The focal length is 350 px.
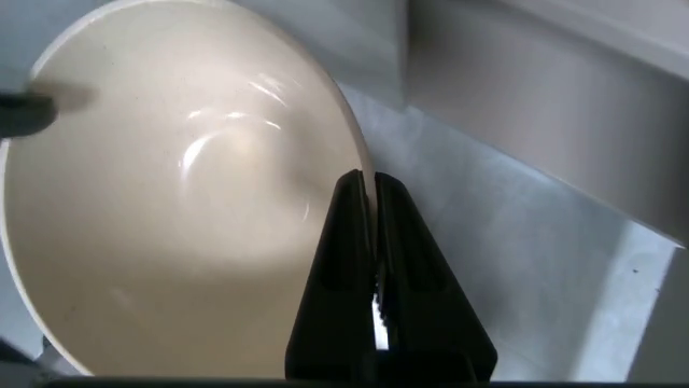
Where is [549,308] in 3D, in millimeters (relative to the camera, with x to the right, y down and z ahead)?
(327, 183, 556)

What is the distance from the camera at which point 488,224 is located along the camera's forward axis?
573 millimetres

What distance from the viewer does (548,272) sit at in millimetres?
555

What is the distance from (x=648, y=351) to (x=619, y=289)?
0.340ft

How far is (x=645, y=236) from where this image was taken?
0.524m

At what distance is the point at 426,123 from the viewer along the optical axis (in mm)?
594

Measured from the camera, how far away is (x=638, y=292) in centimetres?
52.7

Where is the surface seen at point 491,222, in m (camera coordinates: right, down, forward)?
(0.240, 0.048, 0.572)

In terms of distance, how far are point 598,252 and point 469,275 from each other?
0.193 m

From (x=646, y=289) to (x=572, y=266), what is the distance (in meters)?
0.104

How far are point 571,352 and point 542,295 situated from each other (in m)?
0.098

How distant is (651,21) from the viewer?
0.180 meters

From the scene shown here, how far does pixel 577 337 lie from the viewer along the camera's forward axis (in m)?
0.547

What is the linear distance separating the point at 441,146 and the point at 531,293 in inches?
10.91

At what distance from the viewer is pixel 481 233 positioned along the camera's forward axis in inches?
22.67

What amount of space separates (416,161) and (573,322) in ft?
1.161

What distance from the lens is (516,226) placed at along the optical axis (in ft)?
1.848

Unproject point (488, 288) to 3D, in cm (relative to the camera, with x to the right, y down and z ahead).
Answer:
(23.7, 15.6, 57.6)
